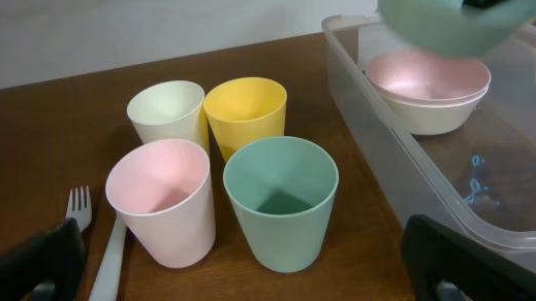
Q1. Which of the two, the yellow cup at 247,101 or the pink cup at 159,196, is farther from the gripper's fingertips right now?
A1. the yellow cup

Q2. Left or right: which way does the teal cup at 281,170 travel to reach the pink cup at 159,196 in this shot?
A2. left

Q3. To get to the teal cup at 281,170, does the yellow cup at 247,101 need to travel up or down in the frame?
A3. down

